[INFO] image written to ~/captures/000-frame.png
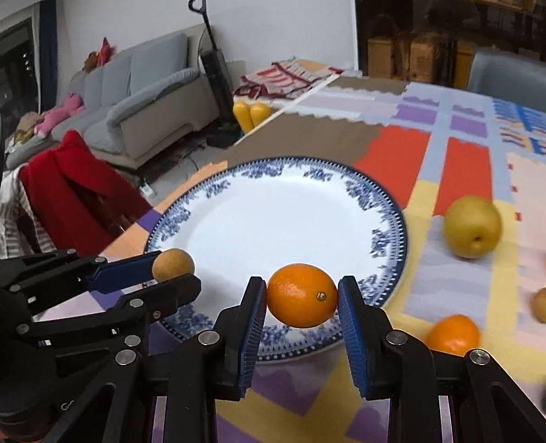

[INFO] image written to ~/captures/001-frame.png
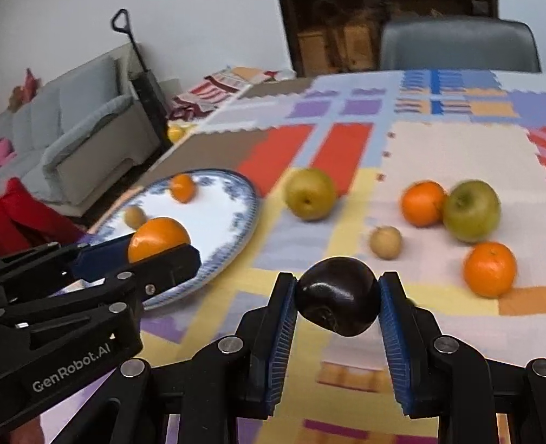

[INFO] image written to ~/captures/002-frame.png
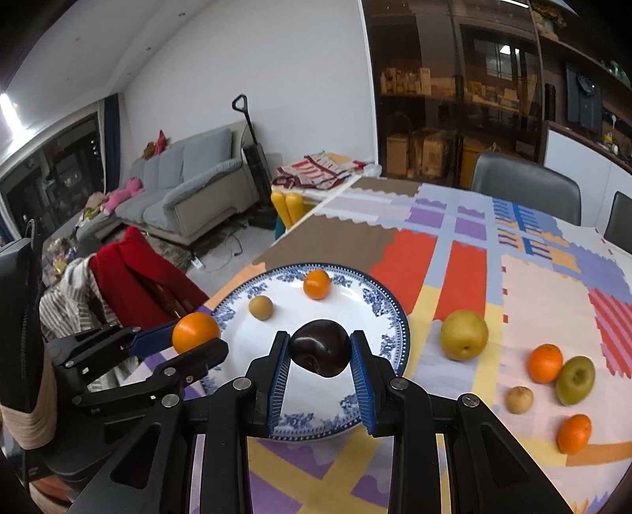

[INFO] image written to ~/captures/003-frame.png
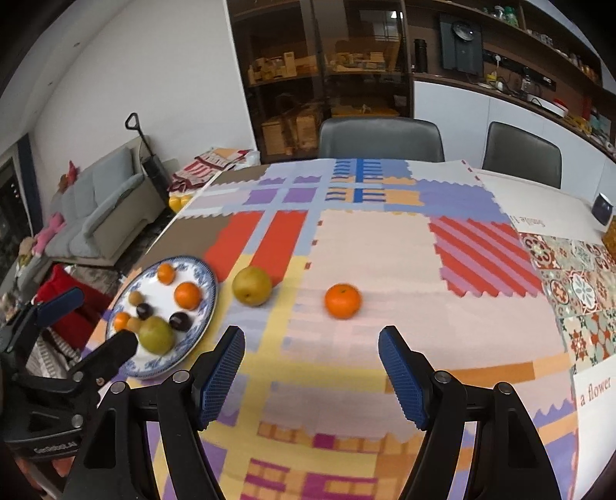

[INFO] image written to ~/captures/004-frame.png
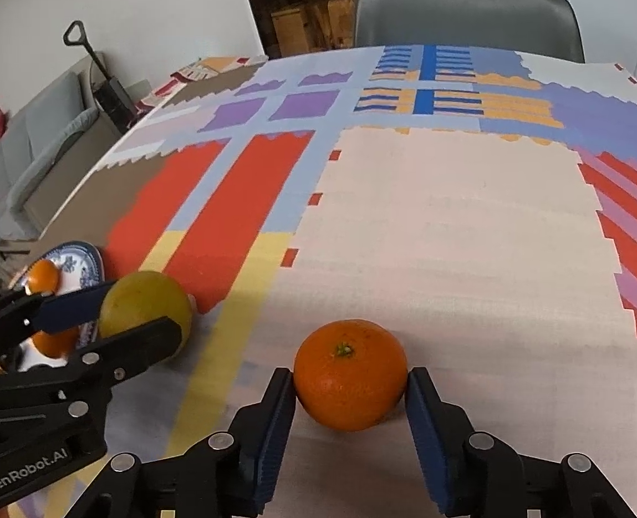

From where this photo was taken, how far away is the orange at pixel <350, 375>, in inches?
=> 4.1 inches
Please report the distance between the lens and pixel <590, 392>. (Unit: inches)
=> 4.1 inches
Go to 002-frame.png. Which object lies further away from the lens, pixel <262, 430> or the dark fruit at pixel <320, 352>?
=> The dark fruit at pixel <320, 352>
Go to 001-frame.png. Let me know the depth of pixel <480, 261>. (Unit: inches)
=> 7.5 inches
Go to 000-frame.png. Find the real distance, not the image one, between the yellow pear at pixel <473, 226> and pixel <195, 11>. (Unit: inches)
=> 74.2 inches
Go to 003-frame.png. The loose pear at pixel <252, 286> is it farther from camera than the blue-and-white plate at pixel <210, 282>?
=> No
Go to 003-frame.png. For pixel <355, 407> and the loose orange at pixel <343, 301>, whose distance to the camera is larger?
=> The loose orange at pixel <343, 301>
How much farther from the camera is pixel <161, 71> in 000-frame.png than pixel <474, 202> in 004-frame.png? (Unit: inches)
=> 65.7 inches
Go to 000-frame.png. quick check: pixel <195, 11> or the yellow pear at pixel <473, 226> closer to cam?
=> The yellow pear at pixel <473, 226>
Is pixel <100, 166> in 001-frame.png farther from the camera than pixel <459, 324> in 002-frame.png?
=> Yes
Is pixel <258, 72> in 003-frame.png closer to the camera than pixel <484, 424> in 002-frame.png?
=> No
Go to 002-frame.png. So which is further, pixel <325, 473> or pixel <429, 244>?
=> Pixel <429, 244>
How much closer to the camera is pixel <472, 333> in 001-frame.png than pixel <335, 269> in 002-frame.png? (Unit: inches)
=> 5.0 inches
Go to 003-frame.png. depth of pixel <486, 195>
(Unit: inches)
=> 16.5 inches
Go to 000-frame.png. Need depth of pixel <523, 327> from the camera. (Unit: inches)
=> 5.1 inches
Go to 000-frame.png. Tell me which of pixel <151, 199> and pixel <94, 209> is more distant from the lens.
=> Pixel <151, 199>
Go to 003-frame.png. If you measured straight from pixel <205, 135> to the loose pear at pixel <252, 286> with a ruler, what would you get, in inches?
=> 68.3 inches
